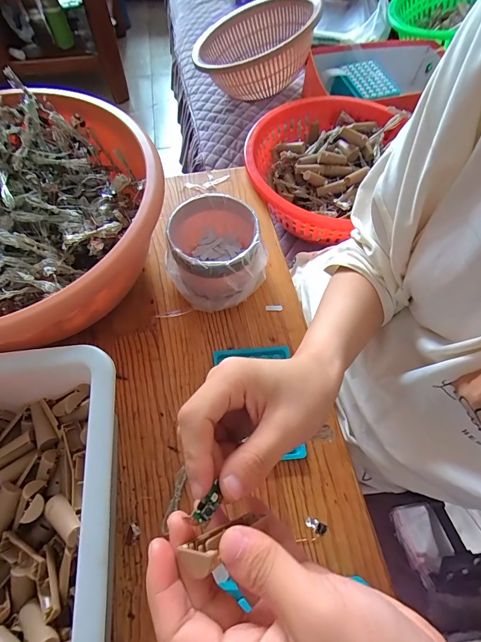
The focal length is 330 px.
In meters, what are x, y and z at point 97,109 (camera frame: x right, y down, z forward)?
(-0.182, -0.268, 0.419)

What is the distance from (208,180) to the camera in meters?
0.563

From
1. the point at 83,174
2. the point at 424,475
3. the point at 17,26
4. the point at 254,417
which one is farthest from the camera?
the point at 17,26

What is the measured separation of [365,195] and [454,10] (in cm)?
93.7

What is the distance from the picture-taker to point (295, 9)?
0.792m

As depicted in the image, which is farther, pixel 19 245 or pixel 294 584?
pixel 19 245

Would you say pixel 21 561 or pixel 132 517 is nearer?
pixel 21 561

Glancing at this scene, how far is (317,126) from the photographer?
668 mm

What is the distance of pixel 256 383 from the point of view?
184 millimetres

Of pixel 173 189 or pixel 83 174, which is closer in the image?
pixel 83 174

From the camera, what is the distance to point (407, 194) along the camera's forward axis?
0.254m

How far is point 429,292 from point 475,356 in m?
0.057

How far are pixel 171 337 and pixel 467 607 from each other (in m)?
0.480

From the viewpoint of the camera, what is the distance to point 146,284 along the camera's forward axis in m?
0.467

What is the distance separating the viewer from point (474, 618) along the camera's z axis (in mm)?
383

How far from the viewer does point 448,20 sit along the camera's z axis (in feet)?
2.764

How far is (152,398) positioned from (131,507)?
11.4 cm

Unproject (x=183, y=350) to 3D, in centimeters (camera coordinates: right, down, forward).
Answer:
(-7.3, 3.8, 42.6)

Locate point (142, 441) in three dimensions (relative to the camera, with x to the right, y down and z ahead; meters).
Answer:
(-0.112, 0.136, 0.375)

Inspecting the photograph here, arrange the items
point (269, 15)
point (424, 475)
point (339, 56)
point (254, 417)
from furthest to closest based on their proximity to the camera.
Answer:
point (269, 15) → point (339, 56) → point (424, 475) → point (254, 417)

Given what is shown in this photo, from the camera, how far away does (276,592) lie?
0.128m

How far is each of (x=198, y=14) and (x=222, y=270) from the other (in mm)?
1303

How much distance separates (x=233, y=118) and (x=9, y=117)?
52.4 cm
